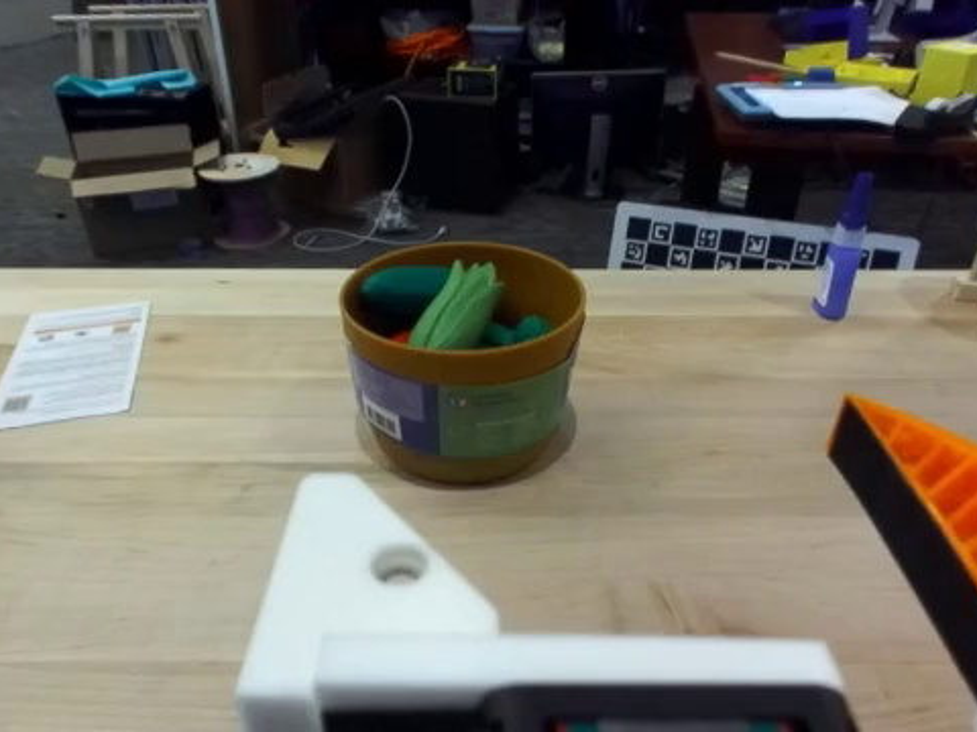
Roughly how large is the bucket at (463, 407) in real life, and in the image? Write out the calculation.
True span ≈ 12.4 cm
Edge pixels: (351, 362), (572, 362)
Span in pixels = 572 - 351 = 221 px
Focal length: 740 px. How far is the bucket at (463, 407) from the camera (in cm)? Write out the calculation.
Depth = focal length × true span / span in pixels = 740 × 12.4 / 221 = 41.5 cm
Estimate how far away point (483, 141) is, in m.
3.074
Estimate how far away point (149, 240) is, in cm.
296.4
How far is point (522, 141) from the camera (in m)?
3.483
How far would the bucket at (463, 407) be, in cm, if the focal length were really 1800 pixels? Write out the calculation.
Depth = focal length × true span / span in pixels = 1800 × 12.4 / 221 = 101.0 cm
